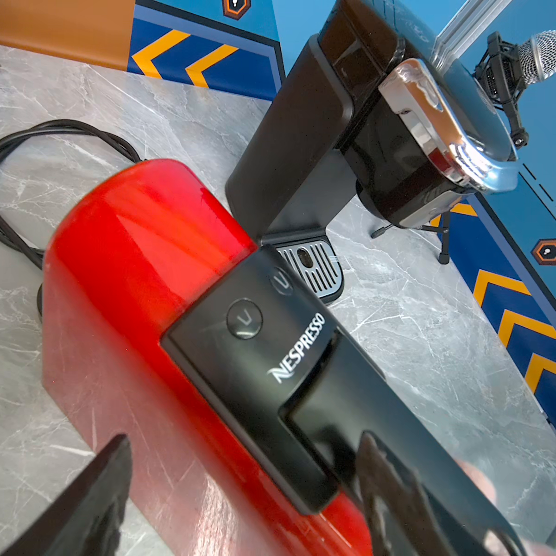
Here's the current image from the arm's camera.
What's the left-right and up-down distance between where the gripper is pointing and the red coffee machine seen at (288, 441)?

0.013 m right, 0.004 m up

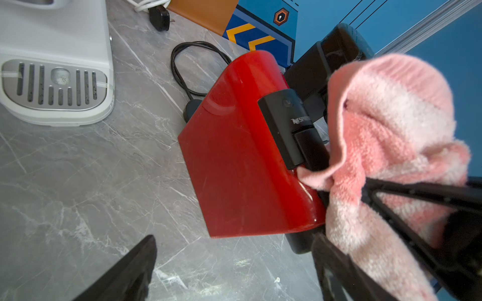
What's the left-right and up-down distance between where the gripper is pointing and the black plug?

0.162 m left, 0.153 m up

